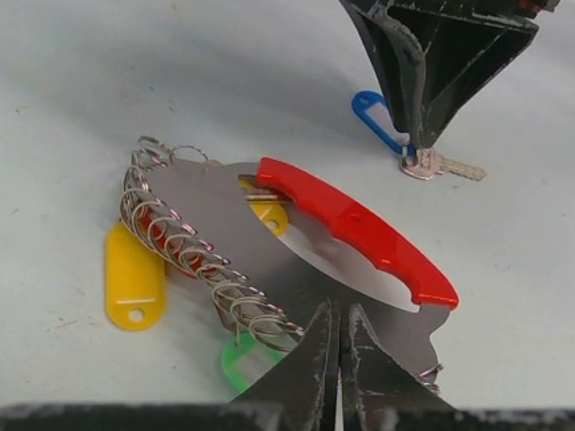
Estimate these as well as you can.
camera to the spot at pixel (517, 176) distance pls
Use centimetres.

30.2 centimetres

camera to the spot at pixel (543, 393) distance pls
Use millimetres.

228 millimetres

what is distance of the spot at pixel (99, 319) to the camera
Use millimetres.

210 millimetres

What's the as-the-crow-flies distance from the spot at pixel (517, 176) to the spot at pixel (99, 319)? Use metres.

0.240 metres

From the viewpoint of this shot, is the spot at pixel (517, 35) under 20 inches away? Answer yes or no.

yes

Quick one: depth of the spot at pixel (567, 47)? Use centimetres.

38.9 centimetres

